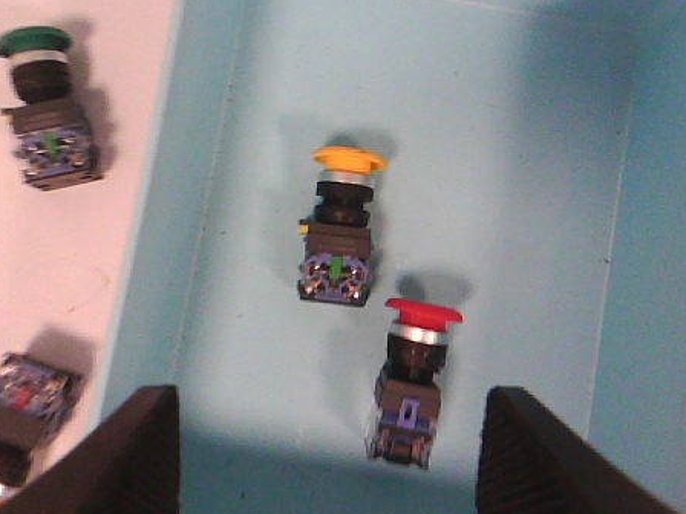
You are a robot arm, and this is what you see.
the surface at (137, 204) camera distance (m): 0.295
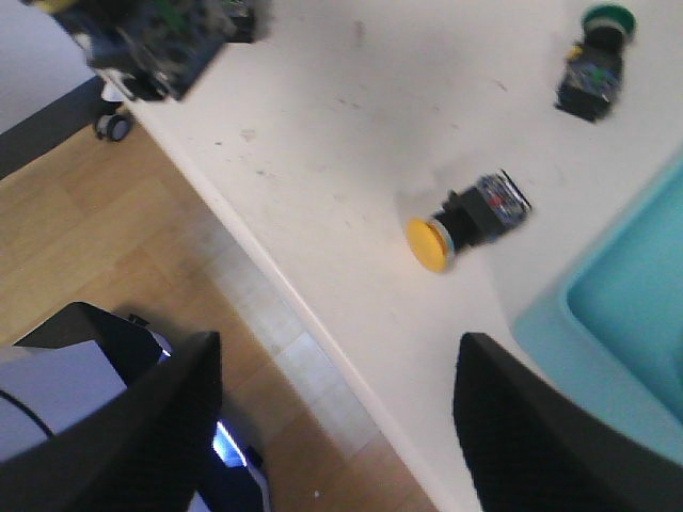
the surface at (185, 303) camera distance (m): 1.147
